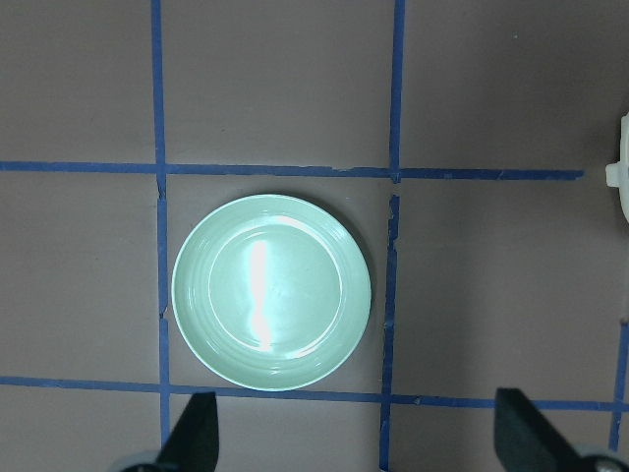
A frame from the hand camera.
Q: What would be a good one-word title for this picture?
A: Plate
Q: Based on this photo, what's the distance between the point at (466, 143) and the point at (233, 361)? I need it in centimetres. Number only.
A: 33.3
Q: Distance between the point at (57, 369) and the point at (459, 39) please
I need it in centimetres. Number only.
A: 55.5
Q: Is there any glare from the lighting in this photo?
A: Yes, a bright streak of light reflects off the shiny round surface.
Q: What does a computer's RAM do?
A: It temporarily holds the data and programs the computer is currently using.
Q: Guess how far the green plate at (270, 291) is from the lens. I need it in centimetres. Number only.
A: 48.3
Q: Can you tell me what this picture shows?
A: A pale green plate sits on a grey surface marked into a grid with blue tape, with dark gripper fingers at the bottom and part of a white object at the right edge.
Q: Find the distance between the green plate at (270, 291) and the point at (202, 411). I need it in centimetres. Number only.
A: 34.9
